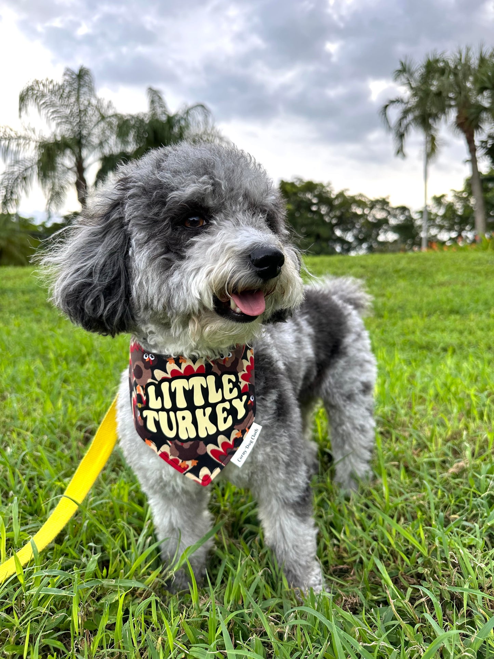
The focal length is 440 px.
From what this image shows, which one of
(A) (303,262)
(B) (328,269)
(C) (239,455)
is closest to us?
(C) (239,455)

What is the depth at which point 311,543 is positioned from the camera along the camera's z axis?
2055 mm

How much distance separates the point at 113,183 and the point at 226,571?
1901 mm

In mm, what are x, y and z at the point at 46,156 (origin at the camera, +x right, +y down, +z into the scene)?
(-5608, -4843, 12305)

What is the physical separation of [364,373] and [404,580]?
1325 mm

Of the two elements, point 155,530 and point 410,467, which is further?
point 410,467

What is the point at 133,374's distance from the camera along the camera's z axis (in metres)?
2.03

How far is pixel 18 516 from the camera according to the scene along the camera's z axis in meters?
2.23

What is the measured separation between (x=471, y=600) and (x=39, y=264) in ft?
7.84

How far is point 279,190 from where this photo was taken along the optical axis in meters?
2.16

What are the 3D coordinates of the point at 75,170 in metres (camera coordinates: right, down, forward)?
(-5.05, -4.65, 12.92)

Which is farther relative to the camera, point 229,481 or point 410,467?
point 410,467

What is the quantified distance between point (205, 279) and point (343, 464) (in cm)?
185

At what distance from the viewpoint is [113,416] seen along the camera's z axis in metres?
2.24

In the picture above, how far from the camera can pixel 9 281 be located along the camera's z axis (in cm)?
1017

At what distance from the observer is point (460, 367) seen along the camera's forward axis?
4.38m

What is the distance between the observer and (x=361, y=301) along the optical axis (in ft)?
11.4

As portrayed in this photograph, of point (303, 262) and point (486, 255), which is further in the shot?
point (486, 255)

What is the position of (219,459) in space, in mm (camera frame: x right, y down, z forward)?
(-124, 582, 1977)

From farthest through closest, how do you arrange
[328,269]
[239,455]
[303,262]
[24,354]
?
[328,269]
[24,354]
[303,262]
[239,455]

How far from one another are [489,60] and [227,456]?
27.0 metres

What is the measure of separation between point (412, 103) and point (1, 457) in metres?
25.1

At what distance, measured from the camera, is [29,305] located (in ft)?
26.0
